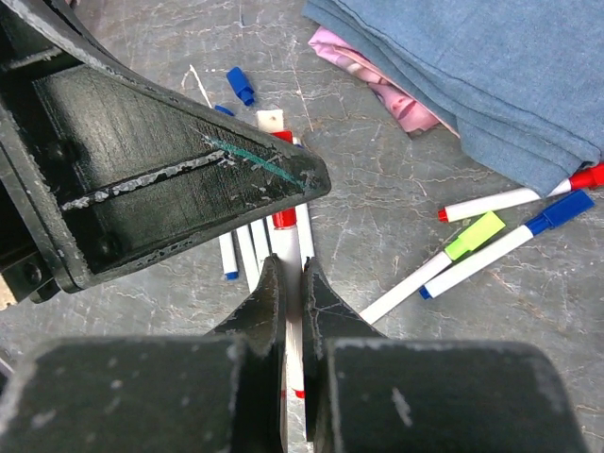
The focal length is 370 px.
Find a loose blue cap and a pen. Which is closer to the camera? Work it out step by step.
Loose blue cap: pixel (241, 85), depth ≈ 29.2 cm
Pen: pixel (288, 247), depth ≈ 13.1 cm
Comparison: 13.1 < 29.2
Closer to the camera: pen
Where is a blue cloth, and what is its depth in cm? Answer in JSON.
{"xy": [490, 66], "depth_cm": 20.0}
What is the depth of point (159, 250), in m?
0.110
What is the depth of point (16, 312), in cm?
37.4
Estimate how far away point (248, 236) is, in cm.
27.4
